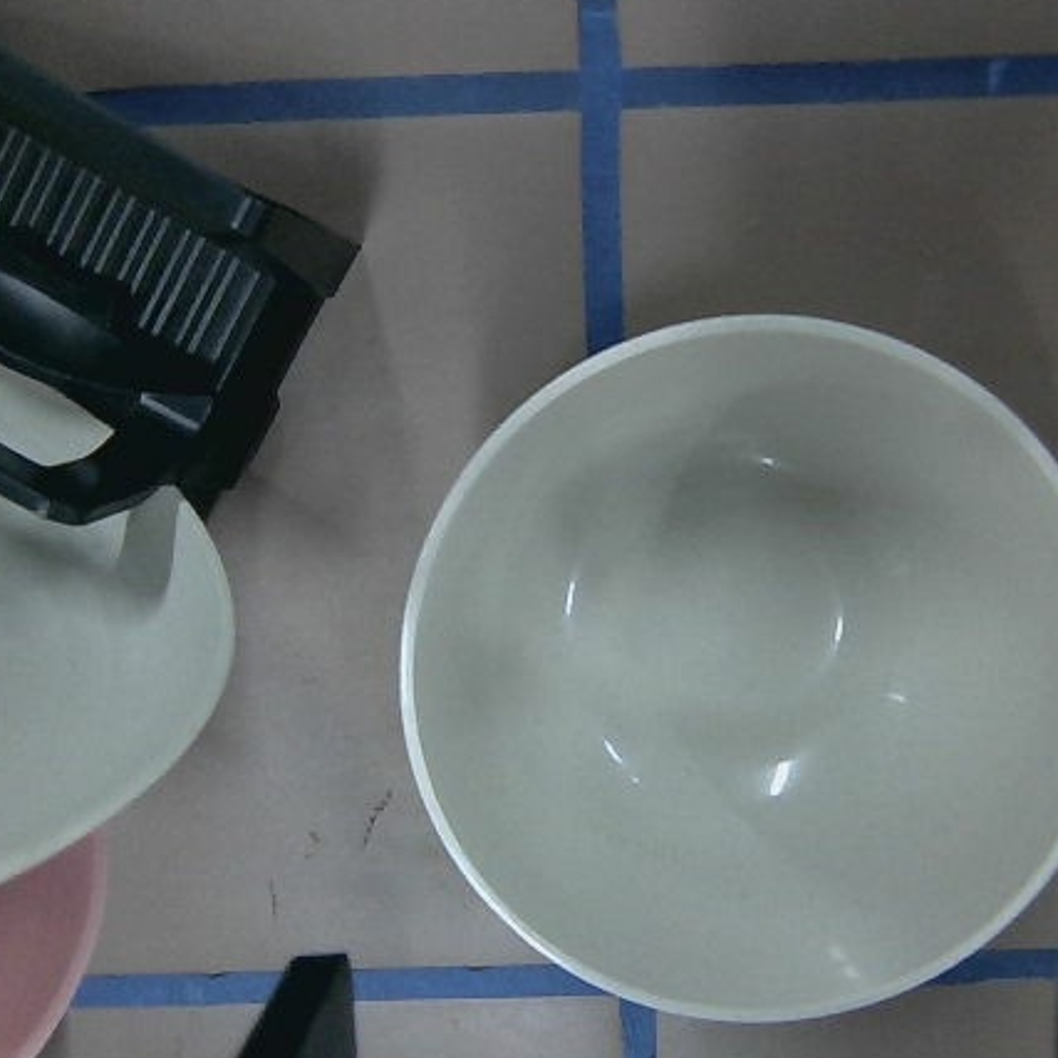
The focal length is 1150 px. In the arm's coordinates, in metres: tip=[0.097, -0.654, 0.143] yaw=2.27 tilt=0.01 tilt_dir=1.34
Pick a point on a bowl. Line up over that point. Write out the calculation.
Bowl: pixel (759, 670)
Where the gripper would land: (654, 705)
Error right in the image ≈ 0.030 m
Error up in the image ≈ 0.009 m
Image right, in the arm's axes = (cos(yaw), sin(yaw)) = (cos(2.27), sin(2.27)) = (-0.644, 0.765)
Image up, in the arm's axes = (-sin(yaw), cos(yaw)) = (-0.765, -0.644)
Move = error right * image right + error up * image up = 0.030 * (-0.644, 0.765) + 0.009 * (-0.765, -0.644) = (-0.026, 0.017) m
Target = tip + move = (0.097, -0.654) + (-0.026, 0.017) = (0.071, -0.637) m
Length of the move = sqrt((-0.026)^2 + 0.017^2) = 0.031 m
Lined up already (within 0.02 m)? 0.031 >= 0.02, so no
